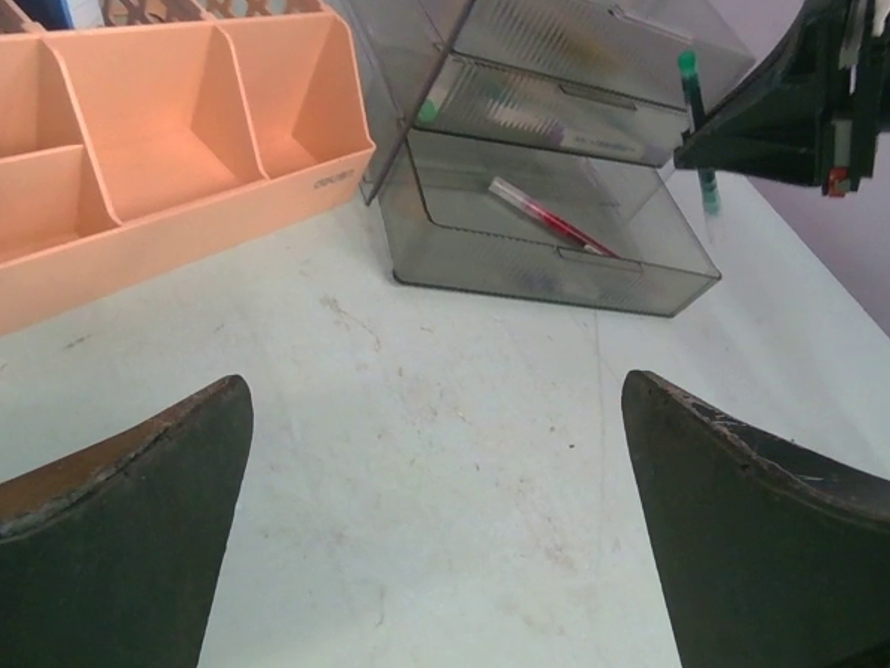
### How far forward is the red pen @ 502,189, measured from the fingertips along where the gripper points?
around 0.281 metres

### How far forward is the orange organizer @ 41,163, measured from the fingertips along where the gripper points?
around 0.117 metres

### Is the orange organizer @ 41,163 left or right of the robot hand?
left

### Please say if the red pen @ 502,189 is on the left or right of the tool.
right

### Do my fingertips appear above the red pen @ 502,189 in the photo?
no

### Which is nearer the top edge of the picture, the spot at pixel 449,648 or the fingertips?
the fingertips

